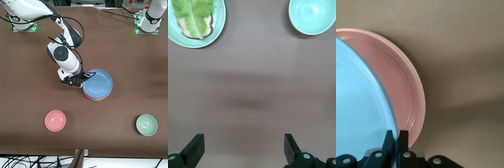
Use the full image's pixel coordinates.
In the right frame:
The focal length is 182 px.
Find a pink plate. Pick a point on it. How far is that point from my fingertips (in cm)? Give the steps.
Where the fingertips would meet: pixel (398, 141), depth ≈ 16.4 cm
Pink plate: pixel (399, 89), depth ≈ 24.5 cm
Ahead = object depth − fingertip depth = 24.5 − 16.4 = 8.1 cm
Right of the fingertips ≈ -0.3 cm
Down from the fingertips ≈ -4.1 cm
Straight-line distance = √(ahead² + right² + down²) = √(8.1² + (-0.3)² + (-4.1)²) = 9.1 cm
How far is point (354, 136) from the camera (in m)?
0.173
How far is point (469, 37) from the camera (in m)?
0.225
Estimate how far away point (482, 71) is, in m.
0.229
